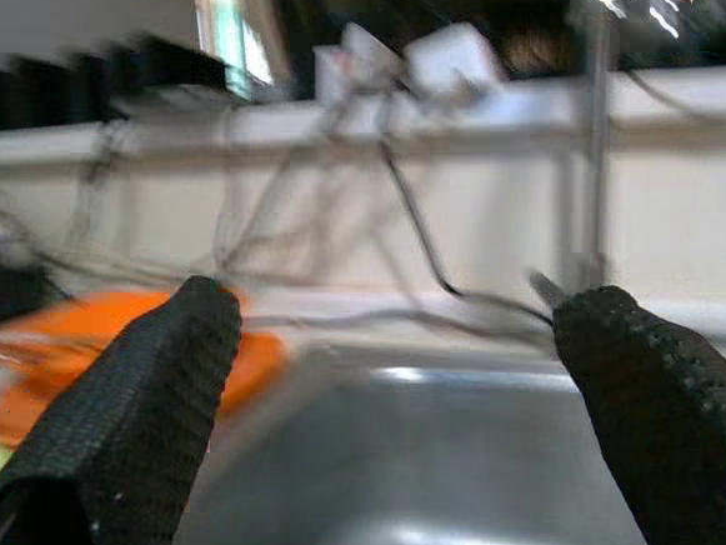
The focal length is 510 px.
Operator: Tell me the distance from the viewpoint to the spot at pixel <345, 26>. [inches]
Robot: 20.2 inches
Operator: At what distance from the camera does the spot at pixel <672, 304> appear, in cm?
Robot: 45.1 centimetres
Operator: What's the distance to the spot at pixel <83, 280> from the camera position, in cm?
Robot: 67.2 centimetres
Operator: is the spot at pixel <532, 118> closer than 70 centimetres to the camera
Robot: yep
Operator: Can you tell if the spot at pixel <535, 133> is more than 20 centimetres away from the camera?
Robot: yep
